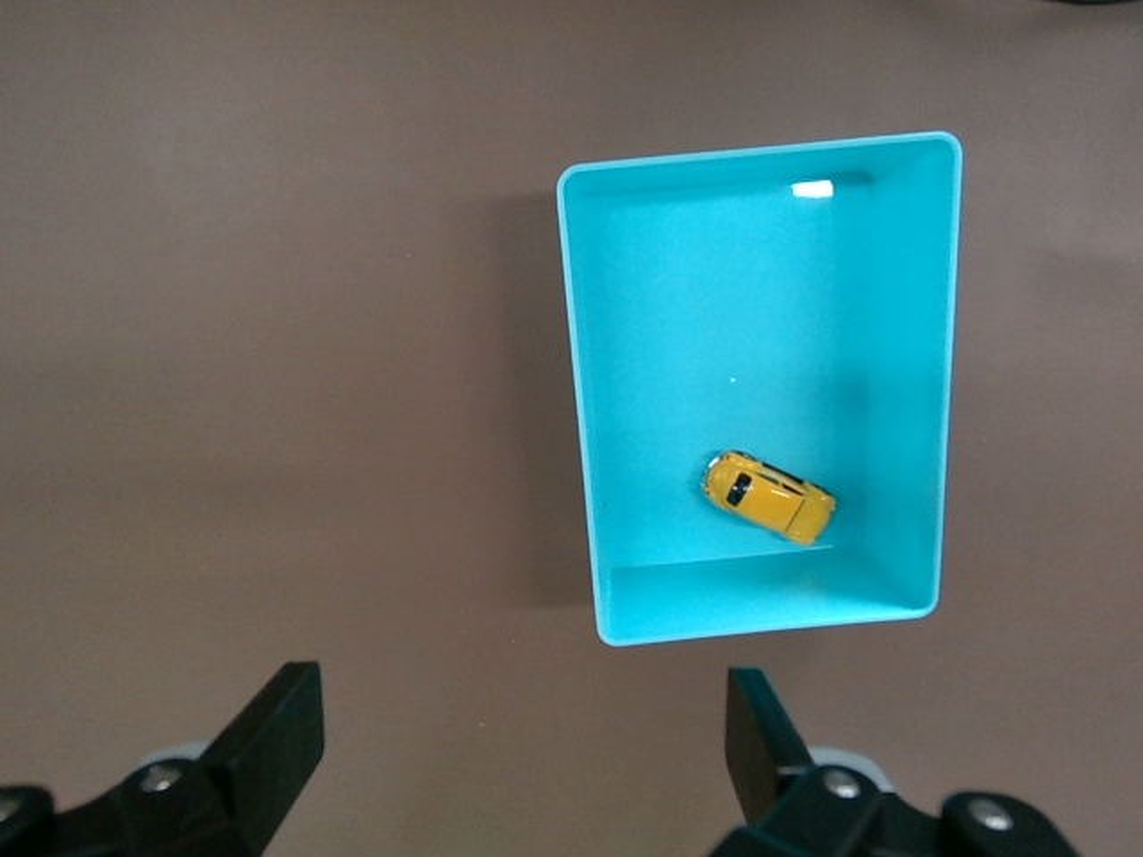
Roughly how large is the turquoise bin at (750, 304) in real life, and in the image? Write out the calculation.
Physical span ≈ 32.0 cm
Edge pixels: (756, 148), (800, 628)
Apparent span = √((800 - 756)² + (628 - 148)²) = 482 px
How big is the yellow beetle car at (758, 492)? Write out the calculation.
Physical span ≈ 10.5 cm
Edge pixels: (707, 469), (827, 524)
Apparent span = √((827 - 707)² + (524 - 469)²) = 132 px
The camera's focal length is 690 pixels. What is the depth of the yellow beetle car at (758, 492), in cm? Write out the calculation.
Depth = focal length · physical span / apparent span = 690 · 10.5 / 132 = 54.9 cm
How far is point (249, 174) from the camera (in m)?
0.498
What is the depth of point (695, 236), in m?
0.514
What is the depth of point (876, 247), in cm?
50.4
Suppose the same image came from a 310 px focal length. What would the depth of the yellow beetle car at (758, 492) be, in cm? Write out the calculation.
Depth = focal length · physical span / apparent span = 310 · 10.5 / 132 = 24.7 cm
